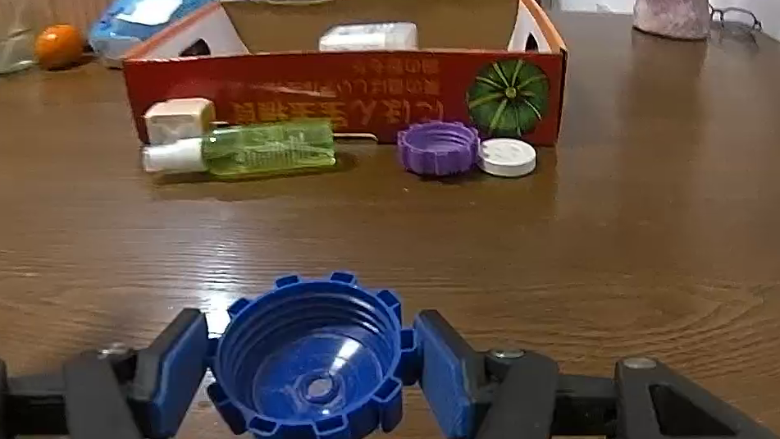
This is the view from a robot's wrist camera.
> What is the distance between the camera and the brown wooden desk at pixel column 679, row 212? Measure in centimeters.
32
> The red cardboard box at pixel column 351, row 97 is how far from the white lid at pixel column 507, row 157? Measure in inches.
5
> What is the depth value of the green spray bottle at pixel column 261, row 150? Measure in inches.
16
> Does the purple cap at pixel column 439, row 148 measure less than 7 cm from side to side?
yes
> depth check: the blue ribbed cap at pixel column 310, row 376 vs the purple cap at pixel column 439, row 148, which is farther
purple cap
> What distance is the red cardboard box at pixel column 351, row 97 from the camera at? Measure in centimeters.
42
